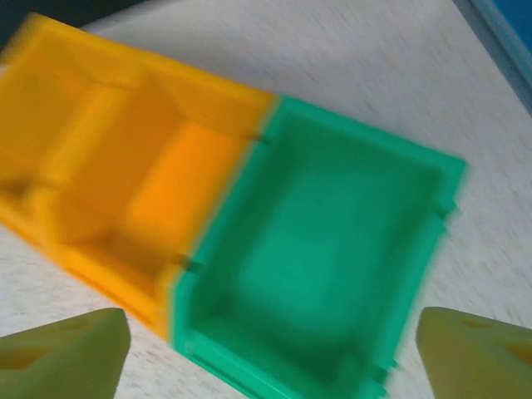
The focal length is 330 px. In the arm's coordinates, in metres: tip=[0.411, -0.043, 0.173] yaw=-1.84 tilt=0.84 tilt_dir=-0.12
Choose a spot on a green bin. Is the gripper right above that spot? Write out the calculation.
Green bin: at (324, 249)
Going straight down, the gripper lands at: (307, 326)
Error right in the image ≈ 0.016 m
Error up in the image ≈ 0.056 m
Image right, in the arm's axes = (cos(yaw), sin(yaw)) = (cos(-1.84), sin(-1.84)) = (-0.266, -0.964)
Image up, in the arm's axes = (-sin(yaw), cos(yaw)) = (0.964, -0.266)
Move = error right · image right + error up · image up = 0.016 · (-0.266, -0.964) + 0.056 · (0.964, -0.266) = (0.050, -0.030) m
Goal = tip + move = (0.411, -0.043) + (0.050, -0.030) = (0.461, -0.073) m
Distance to move = √(0.050² + (-0.030)²) = 0.058 m
Lined up (within 0.02 m)? 0.058 ≥ 0.02, so no
